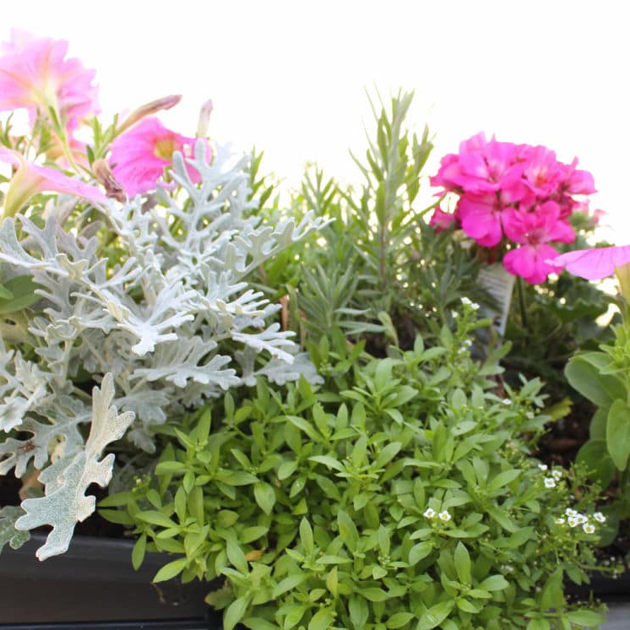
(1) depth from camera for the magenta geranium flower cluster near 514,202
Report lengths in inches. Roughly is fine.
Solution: 27 inches
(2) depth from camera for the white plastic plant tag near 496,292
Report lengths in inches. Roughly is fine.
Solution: 29 inches
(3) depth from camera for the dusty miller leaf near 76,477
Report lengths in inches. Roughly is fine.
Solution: 21 inches
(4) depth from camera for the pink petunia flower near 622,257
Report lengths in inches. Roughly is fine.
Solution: 23 inches
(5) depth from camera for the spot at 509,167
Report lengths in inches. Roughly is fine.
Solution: 27 inches
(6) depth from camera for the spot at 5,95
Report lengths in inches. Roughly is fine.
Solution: 25 inches
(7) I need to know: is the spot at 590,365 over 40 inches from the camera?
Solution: no
